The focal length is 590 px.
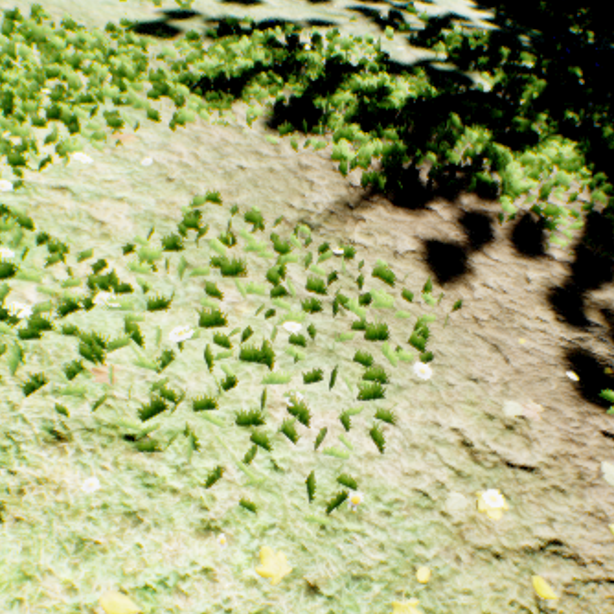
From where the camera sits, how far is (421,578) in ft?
5.49

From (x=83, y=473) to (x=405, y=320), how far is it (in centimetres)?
150

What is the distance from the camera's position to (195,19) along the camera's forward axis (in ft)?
18.1

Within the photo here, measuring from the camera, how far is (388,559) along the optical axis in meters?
1.72

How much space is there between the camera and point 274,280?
264cm

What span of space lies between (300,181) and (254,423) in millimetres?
1944

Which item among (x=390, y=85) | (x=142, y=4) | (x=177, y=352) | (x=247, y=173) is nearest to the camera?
(x=177, y=352)

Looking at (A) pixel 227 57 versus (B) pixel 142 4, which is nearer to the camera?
(A) pixel 227 57

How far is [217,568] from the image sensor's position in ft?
5.33

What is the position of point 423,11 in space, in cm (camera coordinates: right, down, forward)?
(136, -332, 707)

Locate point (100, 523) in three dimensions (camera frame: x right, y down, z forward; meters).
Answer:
(-0.59, 0.63, 1.68)

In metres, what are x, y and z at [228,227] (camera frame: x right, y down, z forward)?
(-0.37, -0.37, 2.91)

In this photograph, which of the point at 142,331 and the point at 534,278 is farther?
the point at 534,278

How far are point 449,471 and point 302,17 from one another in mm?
5206

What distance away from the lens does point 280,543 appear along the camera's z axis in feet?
5.63

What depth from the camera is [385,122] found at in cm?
426

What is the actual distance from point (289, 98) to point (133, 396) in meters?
2.97

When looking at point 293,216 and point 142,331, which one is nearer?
point 142,331

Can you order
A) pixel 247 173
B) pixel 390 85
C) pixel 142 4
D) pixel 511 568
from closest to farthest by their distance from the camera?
pixel 511 568, pixel 247 173, pixel 390 85, pixel 142 4

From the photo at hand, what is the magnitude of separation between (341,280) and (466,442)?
3.46 feet

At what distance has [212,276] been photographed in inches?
105

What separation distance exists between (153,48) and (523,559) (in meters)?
4.53

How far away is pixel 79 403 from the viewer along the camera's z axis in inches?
79.0
